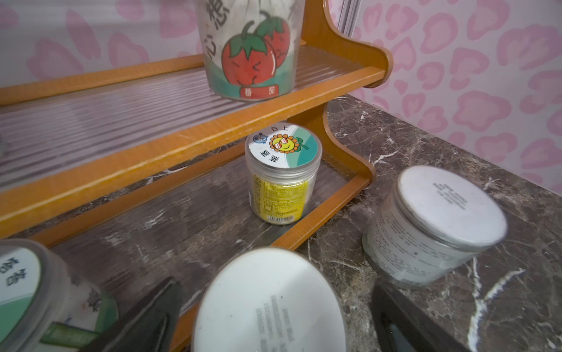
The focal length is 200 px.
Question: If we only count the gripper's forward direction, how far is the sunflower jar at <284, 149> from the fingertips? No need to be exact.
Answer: About 13 cm.

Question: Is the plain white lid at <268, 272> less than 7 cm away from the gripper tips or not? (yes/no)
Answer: Yes.

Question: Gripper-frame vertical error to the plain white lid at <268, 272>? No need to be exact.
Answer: 2 cm down.

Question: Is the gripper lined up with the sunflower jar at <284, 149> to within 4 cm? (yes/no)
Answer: Yes.

